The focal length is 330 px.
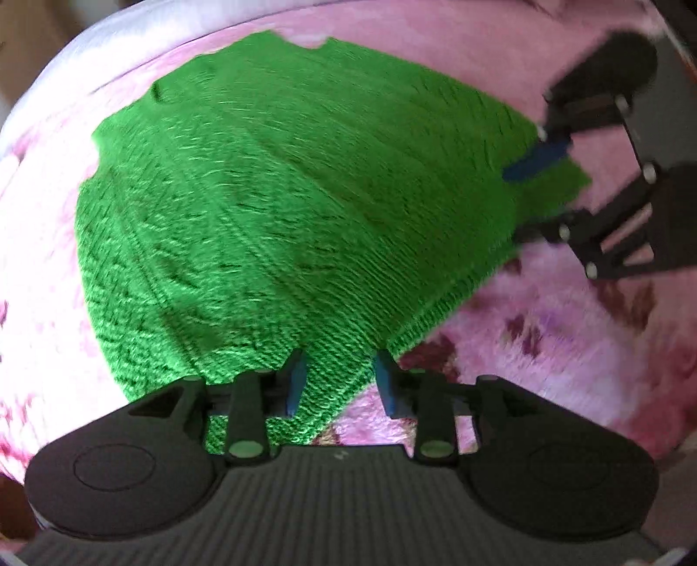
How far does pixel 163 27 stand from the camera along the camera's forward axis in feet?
1.460

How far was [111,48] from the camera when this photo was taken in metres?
0.452

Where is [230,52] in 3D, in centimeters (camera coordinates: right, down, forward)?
(-16.1, -32.4, 36.4)

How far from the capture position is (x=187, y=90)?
0.320 metres

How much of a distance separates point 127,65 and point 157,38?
104 millimetres

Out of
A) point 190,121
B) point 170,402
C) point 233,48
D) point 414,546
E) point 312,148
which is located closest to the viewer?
point 414,546

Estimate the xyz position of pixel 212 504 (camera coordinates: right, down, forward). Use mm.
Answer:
(-22, 39, 42)

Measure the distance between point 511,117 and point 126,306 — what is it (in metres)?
0.340

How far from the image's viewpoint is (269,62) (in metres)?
0.325

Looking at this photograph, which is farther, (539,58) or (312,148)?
(539,58)

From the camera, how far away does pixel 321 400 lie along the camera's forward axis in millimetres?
150

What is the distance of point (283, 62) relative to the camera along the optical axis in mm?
318

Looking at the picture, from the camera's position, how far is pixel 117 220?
226mm

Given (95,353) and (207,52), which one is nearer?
(95,353)

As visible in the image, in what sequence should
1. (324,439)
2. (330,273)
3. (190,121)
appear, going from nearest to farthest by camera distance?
(324,439)
(330,273)
(190,121)

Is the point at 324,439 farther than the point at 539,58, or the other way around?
the point at 539,58

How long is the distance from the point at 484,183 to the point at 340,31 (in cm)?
32.5

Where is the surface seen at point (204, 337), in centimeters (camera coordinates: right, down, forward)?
(-7.9, 3.4, 17.3)

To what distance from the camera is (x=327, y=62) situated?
305 mm

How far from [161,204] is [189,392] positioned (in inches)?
7.70

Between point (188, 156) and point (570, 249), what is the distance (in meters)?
0.306

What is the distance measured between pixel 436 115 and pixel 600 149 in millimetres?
162

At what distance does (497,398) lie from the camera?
0.079m
